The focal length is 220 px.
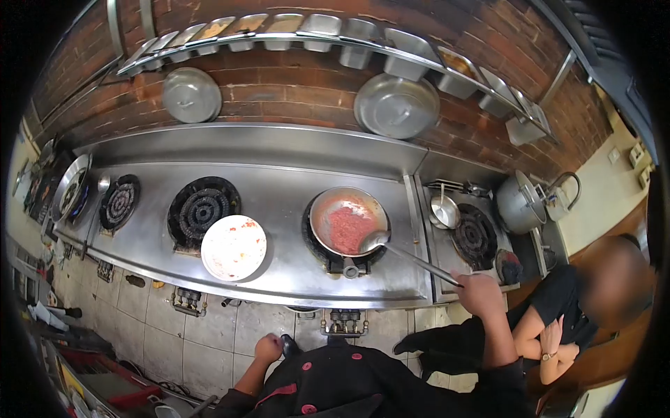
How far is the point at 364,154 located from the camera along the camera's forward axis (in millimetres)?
943

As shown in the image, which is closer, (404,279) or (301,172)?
(404,279)

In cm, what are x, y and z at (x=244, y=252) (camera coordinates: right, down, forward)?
(-31.6, 11.6, 69.7)

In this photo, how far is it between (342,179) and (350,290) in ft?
1.48

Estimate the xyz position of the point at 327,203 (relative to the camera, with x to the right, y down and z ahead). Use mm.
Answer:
(-31, -62, 795)

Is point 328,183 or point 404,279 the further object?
point 328,183

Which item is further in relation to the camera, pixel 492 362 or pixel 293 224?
pixel 293 224

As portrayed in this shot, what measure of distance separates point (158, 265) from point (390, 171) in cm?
110.0

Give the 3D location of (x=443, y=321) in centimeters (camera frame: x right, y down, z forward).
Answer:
(85.5, 80.6, 140.6)

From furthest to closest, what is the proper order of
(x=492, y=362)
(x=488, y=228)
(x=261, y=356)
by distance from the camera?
(x=488, y=228) → (x=261, y=356) → (x=492, y=362)

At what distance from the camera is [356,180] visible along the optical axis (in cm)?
89.6

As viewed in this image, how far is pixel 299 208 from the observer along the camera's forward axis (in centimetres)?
81.9

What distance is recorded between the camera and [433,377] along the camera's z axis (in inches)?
44.71

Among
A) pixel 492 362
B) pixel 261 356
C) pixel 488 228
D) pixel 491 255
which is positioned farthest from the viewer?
pixel 488 228

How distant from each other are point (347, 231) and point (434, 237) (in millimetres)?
389

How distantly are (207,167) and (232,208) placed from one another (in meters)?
0.24

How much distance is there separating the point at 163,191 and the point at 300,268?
701 millimetres

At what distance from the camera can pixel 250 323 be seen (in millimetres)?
1235

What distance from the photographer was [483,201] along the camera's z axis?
102.2 cm

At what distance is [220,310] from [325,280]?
1.05 metres

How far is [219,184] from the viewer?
80.5cm

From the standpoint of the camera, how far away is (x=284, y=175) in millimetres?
871

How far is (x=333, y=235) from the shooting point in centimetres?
76.7
